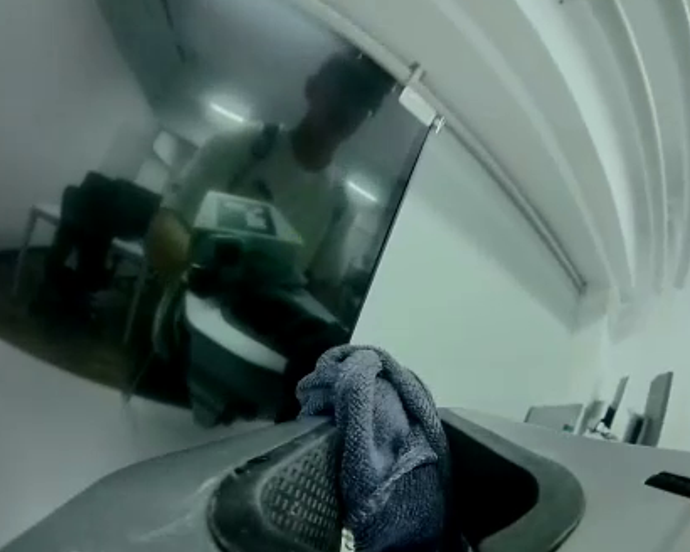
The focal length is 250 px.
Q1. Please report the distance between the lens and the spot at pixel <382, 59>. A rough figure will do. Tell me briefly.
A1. 0.57 m, roughly.

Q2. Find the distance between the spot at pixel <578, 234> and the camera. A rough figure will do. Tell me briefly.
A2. Estimated at 0.93 m.

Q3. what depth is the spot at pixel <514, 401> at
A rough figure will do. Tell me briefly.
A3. Close to 0.96 m.

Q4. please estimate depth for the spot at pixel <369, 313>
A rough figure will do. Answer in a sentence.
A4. It's about 0.61 m away.

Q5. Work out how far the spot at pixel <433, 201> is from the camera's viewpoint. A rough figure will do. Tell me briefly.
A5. Roughly 0.69 m from the viewpoint.

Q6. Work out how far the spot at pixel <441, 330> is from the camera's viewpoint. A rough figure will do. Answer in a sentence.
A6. The camera is 0.72 m from the spot at pixel <441, 330>.

